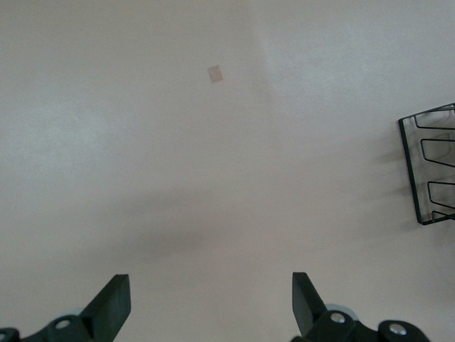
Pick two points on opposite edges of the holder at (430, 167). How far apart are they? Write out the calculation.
Real size: about 23.1 cm
Edges: (426, 110), (426, 224)
Size in the image = 224 - 110 = 114 px
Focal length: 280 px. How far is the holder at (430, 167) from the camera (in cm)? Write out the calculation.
Depth = focal length * real size / size in the image = 280 * 23.1 / 114 = 56.7 cm
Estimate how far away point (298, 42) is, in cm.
51.9
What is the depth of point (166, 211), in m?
0.578
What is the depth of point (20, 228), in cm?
59.2
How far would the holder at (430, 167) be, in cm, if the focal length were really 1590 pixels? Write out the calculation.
Depth = focal length * real size / size in the image = 1590 * 23.1 / 114 = 322.2 cm
